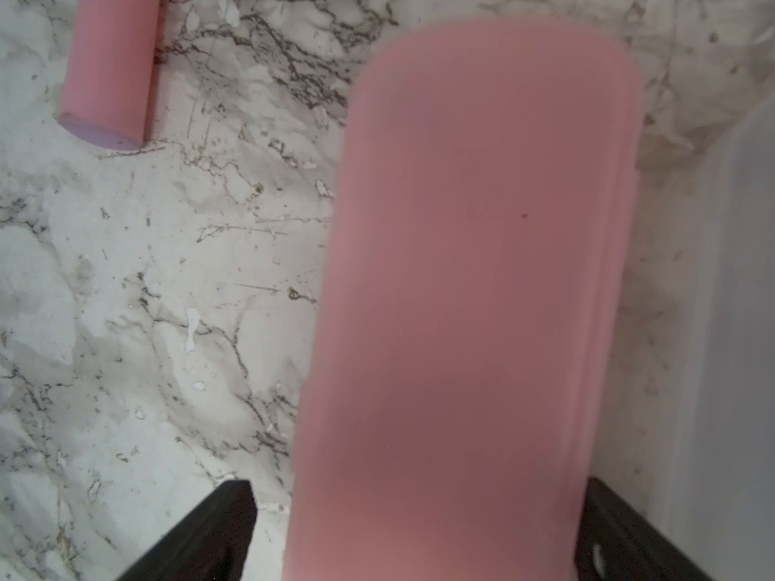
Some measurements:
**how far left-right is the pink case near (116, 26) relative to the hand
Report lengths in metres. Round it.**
left 0.10

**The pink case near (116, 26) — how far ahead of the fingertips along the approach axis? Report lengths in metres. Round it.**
0.10

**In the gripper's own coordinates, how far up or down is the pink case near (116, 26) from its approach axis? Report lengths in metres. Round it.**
up 0.11

